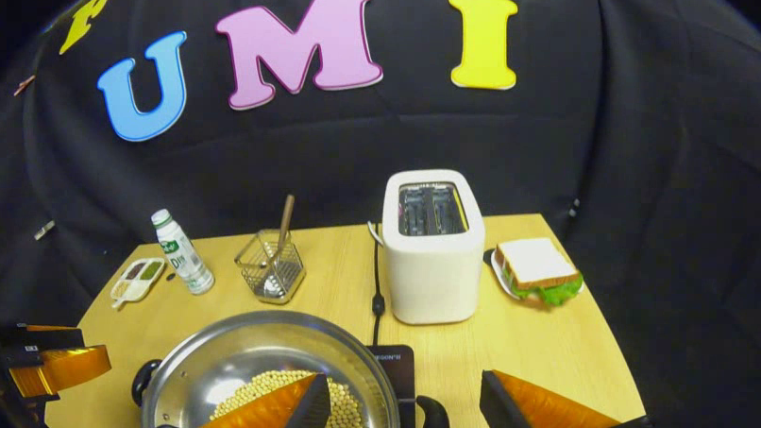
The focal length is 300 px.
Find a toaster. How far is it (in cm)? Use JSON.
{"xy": [431, 209], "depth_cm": 40.7}
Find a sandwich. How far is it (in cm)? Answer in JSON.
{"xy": [539, 275], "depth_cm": 41.5}
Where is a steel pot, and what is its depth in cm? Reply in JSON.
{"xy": [254, 343], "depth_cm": 27.9}
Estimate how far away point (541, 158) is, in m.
0.729
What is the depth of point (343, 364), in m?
0.252
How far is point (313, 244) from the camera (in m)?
0.655
